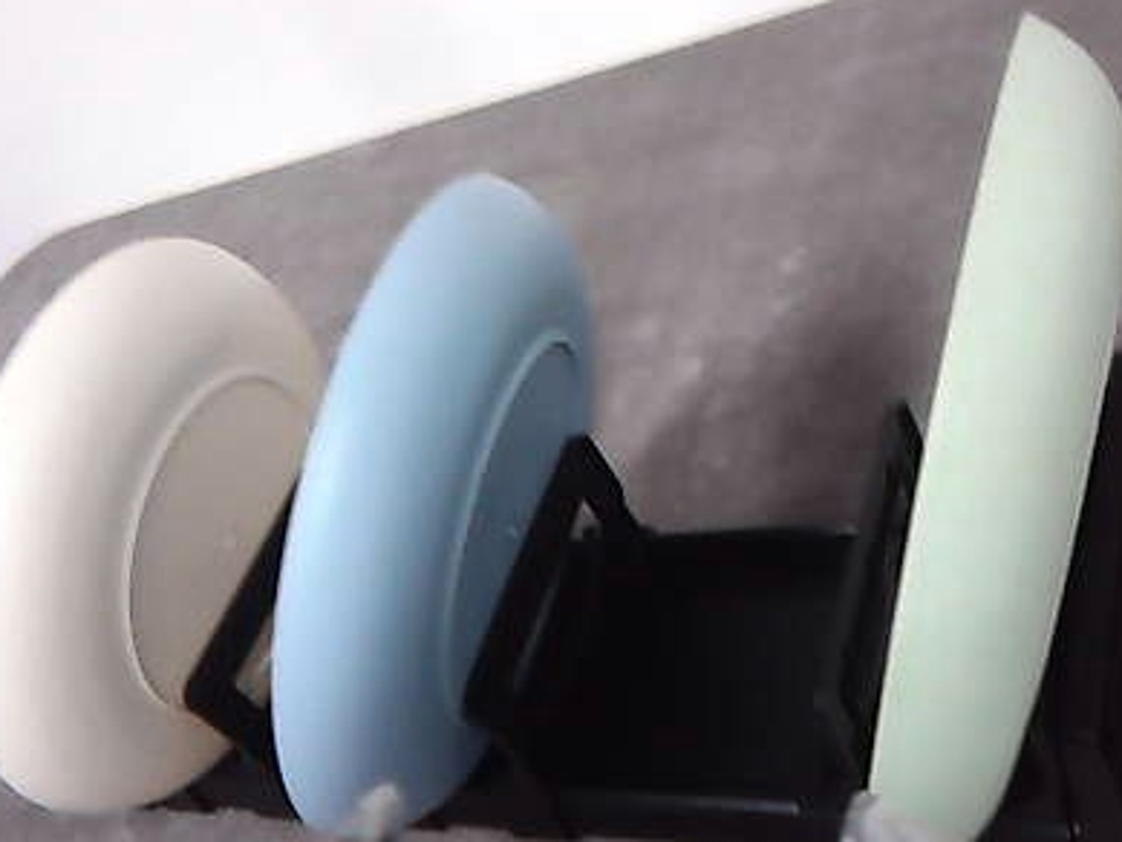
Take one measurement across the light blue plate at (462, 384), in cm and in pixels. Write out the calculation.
Real size ≈ 17.7 cm
Opposite edges: (319, 827), (527, 197)
Apparent size = √((527 - 319)² + (827 - 197)²) = 663 px
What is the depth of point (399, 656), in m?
0.32
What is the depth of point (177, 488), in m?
0.42
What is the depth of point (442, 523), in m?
0.32
